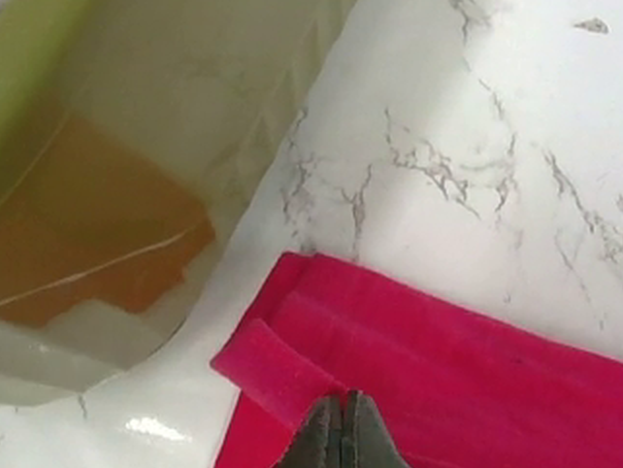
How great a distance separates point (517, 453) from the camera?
22.2 centimetres

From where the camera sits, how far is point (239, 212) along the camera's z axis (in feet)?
0.783

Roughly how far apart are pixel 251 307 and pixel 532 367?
0.093 metres

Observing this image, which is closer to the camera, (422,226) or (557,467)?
(557,467)

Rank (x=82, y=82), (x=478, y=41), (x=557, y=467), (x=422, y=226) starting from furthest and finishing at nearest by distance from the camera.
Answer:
1. (x=478, y=41)
2. (x=422, y=226)
3. (x=557, y=467)
4. (x=82, y=82)

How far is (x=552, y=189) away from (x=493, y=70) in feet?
0.161

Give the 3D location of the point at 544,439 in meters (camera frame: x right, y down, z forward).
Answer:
(0.071, 0.063, 0.224)

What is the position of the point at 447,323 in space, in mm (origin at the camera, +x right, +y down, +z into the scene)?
(44, 29, 243)

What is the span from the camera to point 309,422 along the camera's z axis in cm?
12.4

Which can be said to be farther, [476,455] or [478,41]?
[478,41]

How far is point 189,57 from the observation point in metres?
0.150

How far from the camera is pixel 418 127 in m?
0.274

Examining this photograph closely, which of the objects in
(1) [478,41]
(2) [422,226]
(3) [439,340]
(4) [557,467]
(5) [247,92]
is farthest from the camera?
(1) [478,41]

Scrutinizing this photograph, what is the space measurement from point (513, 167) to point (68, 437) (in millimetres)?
176

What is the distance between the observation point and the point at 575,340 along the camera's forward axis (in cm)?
24.3

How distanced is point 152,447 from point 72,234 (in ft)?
0.406

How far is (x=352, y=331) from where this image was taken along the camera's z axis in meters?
0.240

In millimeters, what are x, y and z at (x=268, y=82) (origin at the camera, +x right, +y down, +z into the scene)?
(-11, -40, 209)

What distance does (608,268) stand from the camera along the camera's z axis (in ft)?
0.820

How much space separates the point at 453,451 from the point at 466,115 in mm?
119

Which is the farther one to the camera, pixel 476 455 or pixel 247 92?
pixel 476 455

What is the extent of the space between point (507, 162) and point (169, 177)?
0.140 meters

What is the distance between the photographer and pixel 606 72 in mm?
274
